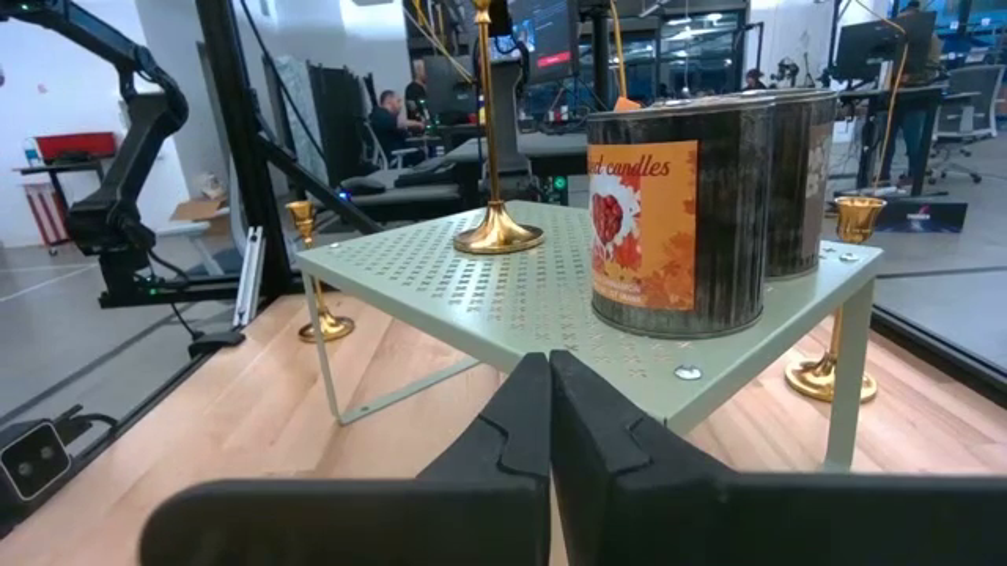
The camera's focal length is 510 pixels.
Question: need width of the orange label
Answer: 42 mm

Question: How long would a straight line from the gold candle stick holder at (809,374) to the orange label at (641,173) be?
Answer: 346 mm

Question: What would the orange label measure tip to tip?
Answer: 63 mm

